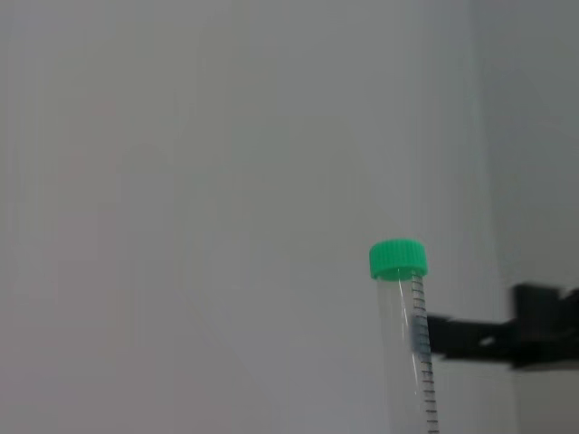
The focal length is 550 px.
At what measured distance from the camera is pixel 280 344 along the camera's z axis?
51.4 cm

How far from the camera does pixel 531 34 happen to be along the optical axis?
79.6cm

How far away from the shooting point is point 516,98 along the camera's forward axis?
0.804m

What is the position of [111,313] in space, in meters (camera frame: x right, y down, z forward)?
(-0.128, 0.070, 0.415)

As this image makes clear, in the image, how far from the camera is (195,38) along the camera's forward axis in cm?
51.8

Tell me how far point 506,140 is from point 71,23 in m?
0.616

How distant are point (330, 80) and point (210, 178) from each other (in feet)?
0.719

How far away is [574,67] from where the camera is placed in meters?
0.752

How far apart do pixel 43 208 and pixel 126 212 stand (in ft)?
0.202

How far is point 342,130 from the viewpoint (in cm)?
63.1

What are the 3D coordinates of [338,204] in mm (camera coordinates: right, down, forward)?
(61, -16, 604)

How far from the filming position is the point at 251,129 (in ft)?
1.774

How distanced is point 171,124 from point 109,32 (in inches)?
3.48

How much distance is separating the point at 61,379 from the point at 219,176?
215 millimetres

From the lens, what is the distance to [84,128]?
1.411 ft

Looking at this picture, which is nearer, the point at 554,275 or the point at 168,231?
the point at 168,231

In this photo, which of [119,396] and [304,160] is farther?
[304,160]

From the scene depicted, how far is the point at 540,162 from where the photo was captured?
77.2 cm

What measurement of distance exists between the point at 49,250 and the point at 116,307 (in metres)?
0.065

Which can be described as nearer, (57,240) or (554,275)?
(57,240)

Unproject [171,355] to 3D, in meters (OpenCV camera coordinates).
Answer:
(-0.089, 0.108, 0.439)
